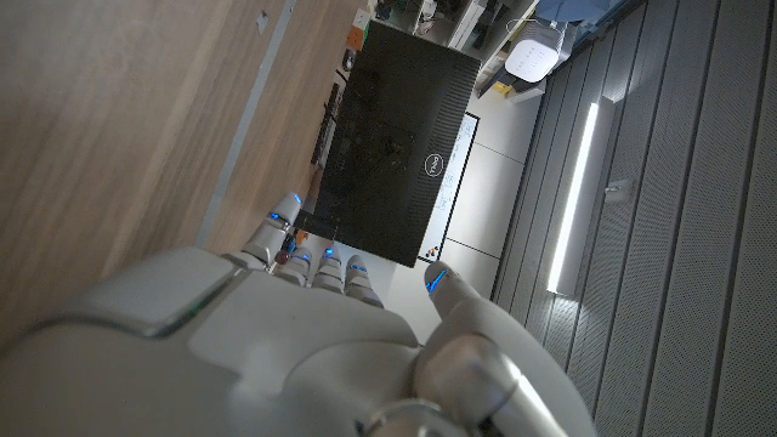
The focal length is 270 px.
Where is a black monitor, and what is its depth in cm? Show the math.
Position in the image: (410, 80)
Endpoints: (337, 125), (446, 161)
Apparent size = √((446 - 337)² + (161 - 125)²) = 115 px
Physical size ≈ 34.4 cm
Distance = focal length × physical size / apparent size = 270 × 34.4 / 115 = 80.8 cm
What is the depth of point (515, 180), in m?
2.282
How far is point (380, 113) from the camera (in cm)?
79.0
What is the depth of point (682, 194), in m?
1.224
